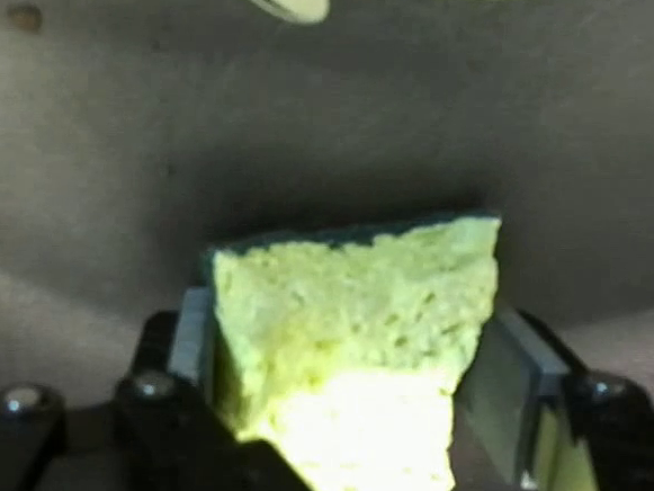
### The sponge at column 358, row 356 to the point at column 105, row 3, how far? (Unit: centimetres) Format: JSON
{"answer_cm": 7.4}

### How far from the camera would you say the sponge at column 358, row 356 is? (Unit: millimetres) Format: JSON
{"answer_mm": 150}

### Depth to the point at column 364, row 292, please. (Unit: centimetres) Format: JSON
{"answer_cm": 14.7}

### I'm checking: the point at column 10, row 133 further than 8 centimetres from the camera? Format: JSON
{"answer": true}

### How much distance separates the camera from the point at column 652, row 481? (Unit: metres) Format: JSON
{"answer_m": 0.100}

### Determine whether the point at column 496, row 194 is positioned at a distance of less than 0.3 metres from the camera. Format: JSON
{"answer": true}

